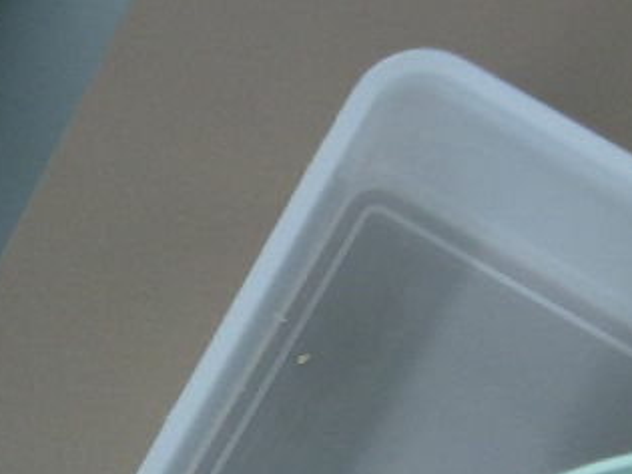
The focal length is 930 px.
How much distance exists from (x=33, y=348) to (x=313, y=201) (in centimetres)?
13.4

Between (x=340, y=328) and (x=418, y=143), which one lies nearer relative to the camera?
(x=418, y=143)

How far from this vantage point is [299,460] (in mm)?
273

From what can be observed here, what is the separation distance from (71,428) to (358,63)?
0.139 metres

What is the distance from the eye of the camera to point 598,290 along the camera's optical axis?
280 mm

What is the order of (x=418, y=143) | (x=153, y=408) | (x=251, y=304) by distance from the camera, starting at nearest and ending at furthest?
(x=251, y=304)
(x=418, y=143)
(x=153, y=408)

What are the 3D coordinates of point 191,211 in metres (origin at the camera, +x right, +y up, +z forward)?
(-0.037, 0.008, 0.280)

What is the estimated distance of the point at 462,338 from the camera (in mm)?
279

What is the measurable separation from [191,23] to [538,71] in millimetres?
104

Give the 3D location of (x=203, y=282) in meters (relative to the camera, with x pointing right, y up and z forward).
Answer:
(-0.034, -0.013, 0.278)

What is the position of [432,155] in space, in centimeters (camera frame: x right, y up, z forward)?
(2.9, 2.0, 24.3)

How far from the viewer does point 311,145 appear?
28.3 cm

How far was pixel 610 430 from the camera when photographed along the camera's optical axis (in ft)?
0.914

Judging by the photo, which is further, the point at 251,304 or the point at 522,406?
the point at 522,406

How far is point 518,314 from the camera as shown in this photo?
280 millimetres

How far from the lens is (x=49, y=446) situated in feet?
0.891

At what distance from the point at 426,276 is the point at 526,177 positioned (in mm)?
69

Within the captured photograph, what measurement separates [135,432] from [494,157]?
13.4cm

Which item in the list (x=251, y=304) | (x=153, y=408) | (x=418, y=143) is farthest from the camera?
(x=153, y=408)

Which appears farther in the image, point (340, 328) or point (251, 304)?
point (340, 328)

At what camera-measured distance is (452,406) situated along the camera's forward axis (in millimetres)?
277

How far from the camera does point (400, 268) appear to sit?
0.280m

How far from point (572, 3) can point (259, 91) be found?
0.096 meters
